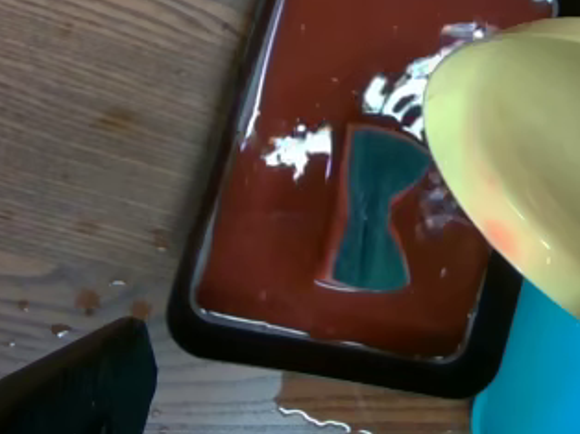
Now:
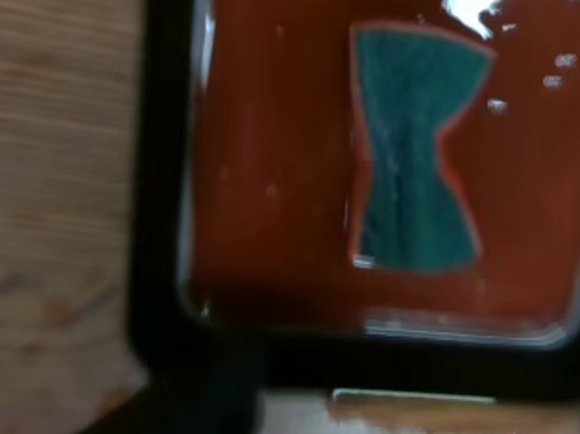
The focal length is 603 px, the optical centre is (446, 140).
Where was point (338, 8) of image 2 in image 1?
[338, 111]
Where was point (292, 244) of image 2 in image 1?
[278, 268]
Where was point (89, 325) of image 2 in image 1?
[110, 315]
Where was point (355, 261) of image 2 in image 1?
[320, 285]
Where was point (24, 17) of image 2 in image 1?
[123, 85]
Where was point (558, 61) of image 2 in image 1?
hidden
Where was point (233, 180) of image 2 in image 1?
[245, 216]
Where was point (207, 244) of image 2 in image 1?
[217, 261]
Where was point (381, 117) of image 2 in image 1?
[359, 184]
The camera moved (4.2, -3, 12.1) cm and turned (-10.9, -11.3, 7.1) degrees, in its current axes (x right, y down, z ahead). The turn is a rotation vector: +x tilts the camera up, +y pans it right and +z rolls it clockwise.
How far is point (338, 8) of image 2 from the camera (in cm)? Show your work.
Match in image 1: (338, 111)
Lens distortion: small
Corrected for the turn = (338, 111) rotated by (10.9, 11.3, -7.1) degrees = (447, 1)
Disparity in x = 447 − 338 = 109 px
Pixels from centre = 447 − 446 = 1 px
Depth = (focal length × move right − pixels from centre × move ahead) ÷ disparity = (603 × 4.2 − 1 × 12.1) ÷ 109 = (2532.6 − 12.1) ÷ 109 = 2520.5 ÷ 109 = 23.1 cm
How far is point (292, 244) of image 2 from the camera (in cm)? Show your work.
Match in image 1: (278, 268)
Lens distortion: small
Corrected for the turn = (278, 268) rotated by (10.9, 11.3, -7.1) degrees = (413, 161)
Disparity in x = 413 − 292 = 121 px
Pixels from centre = 413 − 446 = -33 px
Depth = (focal length × move right − pixels from centre × move ahead) ÷ disparity = (603 × 4.2 − (-33) × 12.1) ÷ 121 = (2532.6 − (-399.3)) ÷ 121 = 2931.9 ÷ 121 = 24.2 cm
